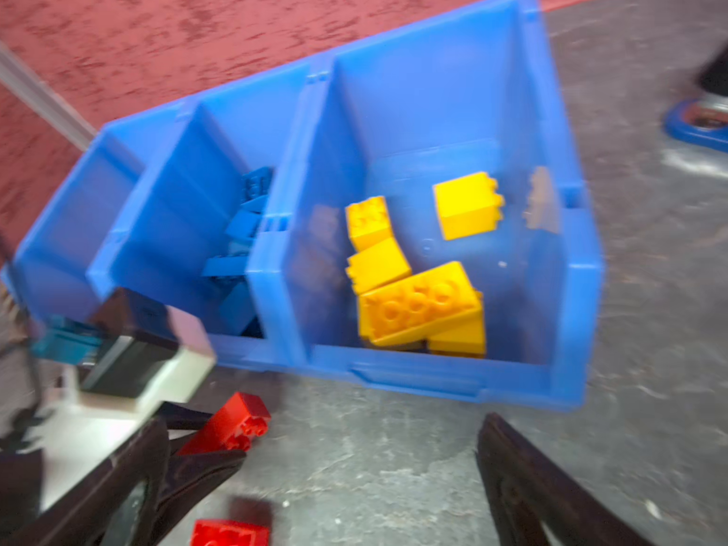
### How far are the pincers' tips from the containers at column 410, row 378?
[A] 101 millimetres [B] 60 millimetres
[A] 101 millimetres

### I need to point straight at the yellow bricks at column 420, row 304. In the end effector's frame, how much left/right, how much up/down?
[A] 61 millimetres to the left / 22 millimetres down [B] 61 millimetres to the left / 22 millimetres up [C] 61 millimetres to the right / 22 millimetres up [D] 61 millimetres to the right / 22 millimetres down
[D] 61 millimetres to the right / 22 millimetres down

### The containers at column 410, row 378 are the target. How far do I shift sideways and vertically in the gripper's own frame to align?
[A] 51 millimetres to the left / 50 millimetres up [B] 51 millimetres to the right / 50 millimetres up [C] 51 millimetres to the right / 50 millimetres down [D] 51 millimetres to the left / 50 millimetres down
[C] 51 millimetres to the right / 50 millimetres down

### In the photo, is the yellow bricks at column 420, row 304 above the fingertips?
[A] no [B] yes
[B] yes

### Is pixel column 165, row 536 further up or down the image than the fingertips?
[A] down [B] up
[A] down

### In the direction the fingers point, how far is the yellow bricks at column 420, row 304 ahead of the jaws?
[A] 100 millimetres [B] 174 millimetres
[A] 100 millimetres

